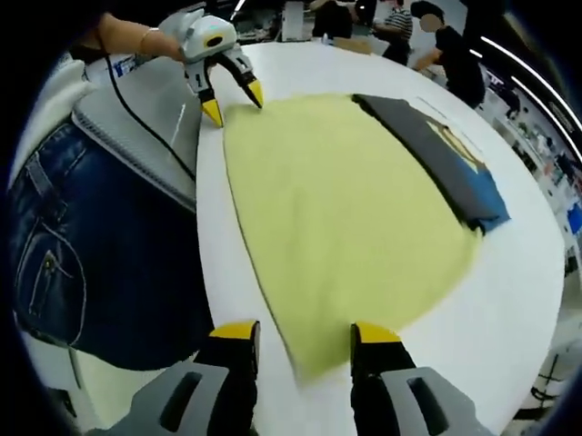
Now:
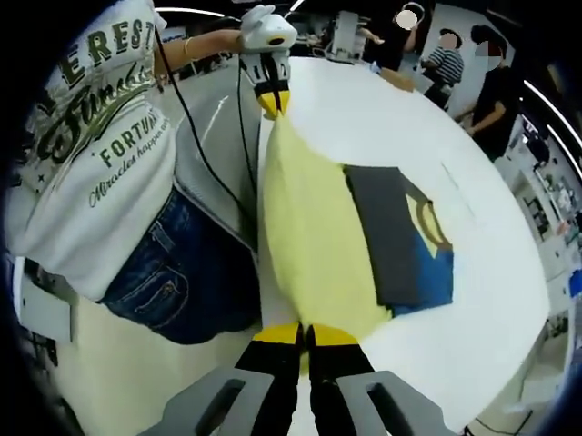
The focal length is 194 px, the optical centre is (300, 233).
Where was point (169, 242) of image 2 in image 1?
[44, 181]
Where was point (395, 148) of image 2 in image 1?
[365, 86]
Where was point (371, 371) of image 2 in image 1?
on the gripper
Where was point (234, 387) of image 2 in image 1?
on the gripper
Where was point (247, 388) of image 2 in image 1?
on the gripper
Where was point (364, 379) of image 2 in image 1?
on the gripper
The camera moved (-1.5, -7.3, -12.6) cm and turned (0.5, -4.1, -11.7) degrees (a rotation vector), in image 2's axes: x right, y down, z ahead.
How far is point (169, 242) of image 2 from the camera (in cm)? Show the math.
Same point in image 1: (44, 181)
Lens distortion: too large to triangulate
Depth by eye ≈ 16.8 cm
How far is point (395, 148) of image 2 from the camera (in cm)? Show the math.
Same point in image 1: (365, 86)
Lens distortion: too large to triangulate
Depth by eye ≈ 47.4 cm
